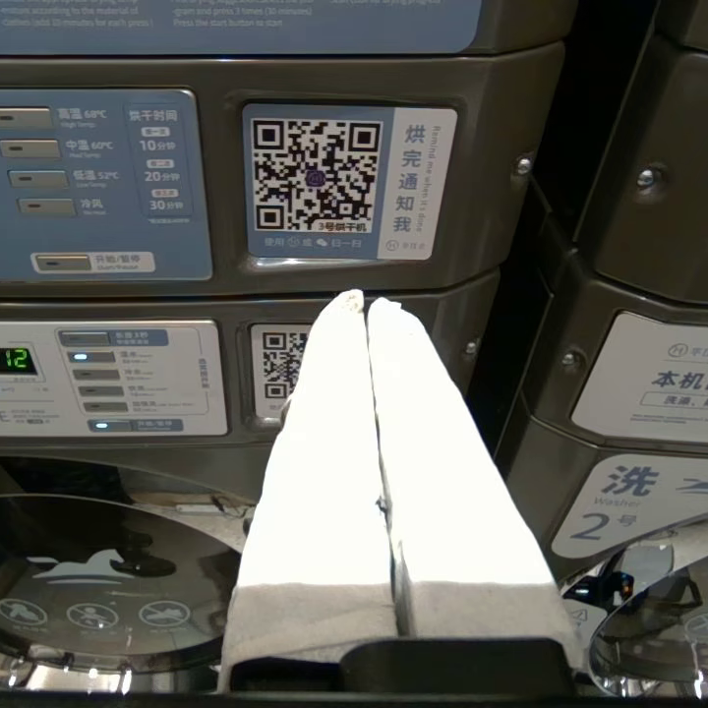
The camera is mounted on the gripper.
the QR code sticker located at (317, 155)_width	61 millimeters
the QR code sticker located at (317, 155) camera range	308 millimeters
